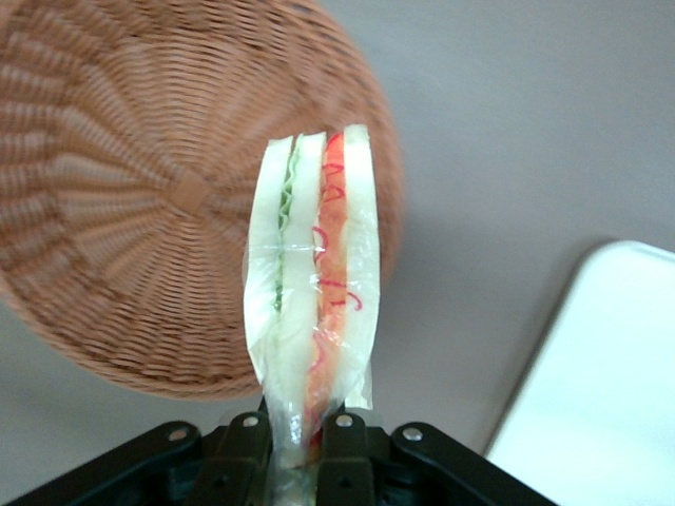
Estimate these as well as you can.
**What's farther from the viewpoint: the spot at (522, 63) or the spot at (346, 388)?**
spot at (522, 63)

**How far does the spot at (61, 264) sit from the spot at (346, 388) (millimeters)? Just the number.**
282

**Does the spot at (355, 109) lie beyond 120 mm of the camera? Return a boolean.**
true

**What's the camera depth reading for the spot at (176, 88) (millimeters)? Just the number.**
281

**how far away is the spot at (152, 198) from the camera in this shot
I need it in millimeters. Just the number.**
303

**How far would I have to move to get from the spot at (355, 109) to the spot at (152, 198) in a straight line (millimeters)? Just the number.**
167

